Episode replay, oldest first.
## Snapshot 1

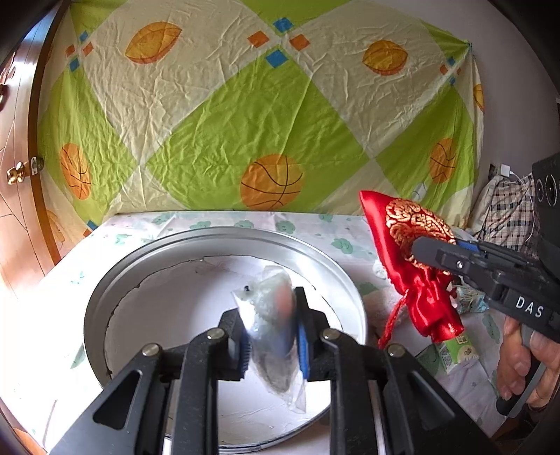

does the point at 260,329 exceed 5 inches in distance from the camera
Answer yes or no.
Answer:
no
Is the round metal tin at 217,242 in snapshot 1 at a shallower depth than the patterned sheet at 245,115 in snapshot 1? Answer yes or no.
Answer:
yes
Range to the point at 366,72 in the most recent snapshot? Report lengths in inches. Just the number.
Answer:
13.9
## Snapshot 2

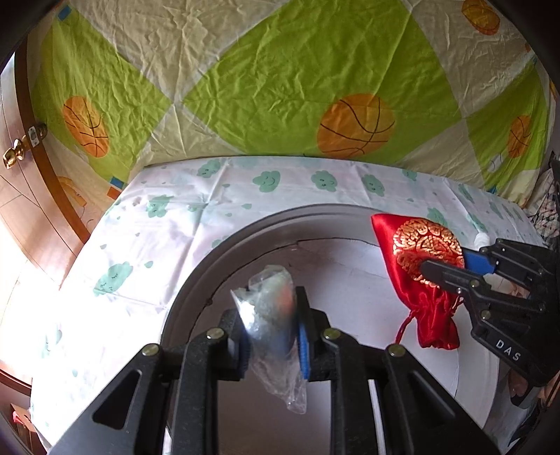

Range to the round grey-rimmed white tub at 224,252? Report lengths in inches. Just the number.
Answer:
6.8
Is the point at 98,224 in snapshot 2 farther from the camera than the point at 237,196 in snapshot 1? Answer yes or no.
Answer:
no
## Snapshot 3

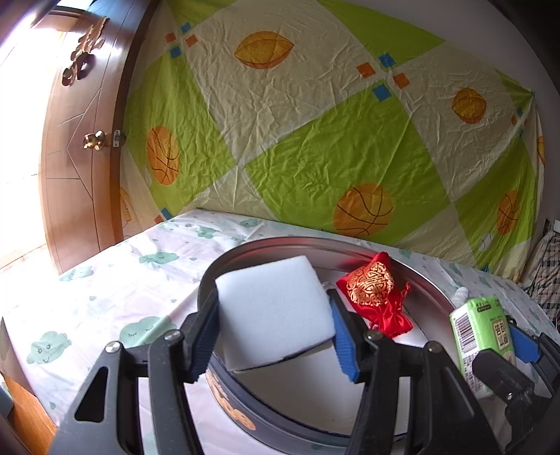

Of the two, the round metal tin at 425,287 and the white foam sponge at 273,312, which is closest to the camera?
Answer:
white foam sponge
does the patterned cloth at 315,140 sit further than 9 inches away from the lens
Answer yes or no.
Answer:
yes
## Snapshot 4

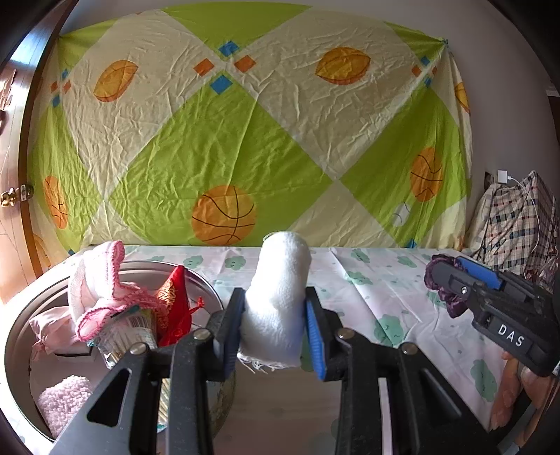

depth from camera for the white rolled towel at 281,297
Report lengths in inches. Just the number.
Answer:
4.1
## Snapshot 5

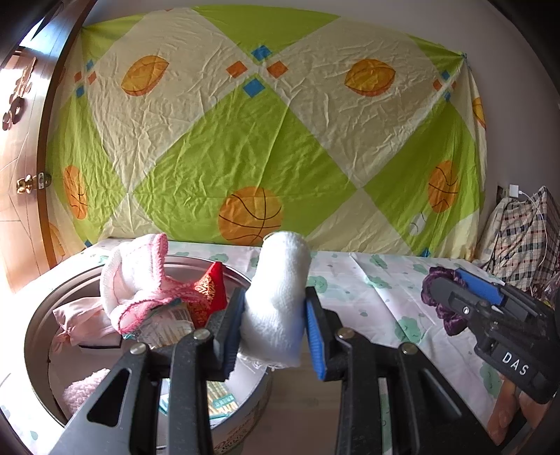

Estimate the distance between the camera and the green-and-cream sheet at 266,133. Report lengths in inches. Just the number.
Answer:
16.1
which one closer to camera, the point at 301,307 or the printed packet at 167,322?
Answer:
point at 301,307
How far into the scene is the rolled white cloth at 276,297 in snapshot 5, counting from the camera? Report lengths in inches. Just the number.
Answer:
4.1
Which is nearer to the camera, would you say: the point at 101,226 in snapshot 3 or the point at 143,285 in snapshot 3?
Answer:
point at 143,285 in snapshot 3
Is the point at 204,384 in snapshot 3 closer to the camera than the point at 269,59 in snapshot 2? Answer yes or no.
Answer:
yes
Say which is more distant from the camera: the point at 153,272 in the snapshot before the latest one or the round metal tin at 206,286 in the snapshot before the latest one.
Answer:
point at 153,272 in the snapshot before the latest one
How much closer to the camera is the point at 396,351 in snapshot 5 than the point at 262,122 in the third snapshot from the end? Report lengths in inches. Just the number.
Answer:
14.6
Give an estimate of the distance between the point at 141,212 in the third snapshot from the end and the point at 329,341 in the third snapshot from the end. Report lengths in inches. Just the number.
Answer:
29.1
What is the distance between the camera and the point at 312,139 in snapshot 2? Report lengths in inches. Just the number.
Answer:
13.7
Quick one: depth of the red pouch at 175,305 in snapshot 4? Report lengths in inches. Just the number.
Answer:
7.8
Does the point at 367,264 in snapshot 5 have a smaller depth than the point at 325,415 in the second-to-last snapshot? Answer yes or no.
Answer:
no
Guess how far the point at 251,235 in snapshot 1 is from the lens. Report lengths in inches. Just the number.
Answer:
11.7
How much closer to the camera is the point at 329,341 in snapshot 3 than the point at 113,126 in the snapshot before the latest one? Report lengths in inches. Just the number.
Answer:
9.9
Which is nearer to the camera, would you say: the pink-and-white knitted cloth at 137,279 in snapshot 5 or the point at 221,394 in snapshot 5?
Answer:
point at 221,394 in snapshot 5
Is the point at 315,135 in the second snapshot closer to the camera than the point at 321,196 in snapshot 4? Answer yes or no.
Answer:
yes
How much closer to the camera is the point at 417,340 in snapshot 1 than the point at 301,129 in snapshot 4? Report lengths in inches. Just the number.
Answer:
9.0
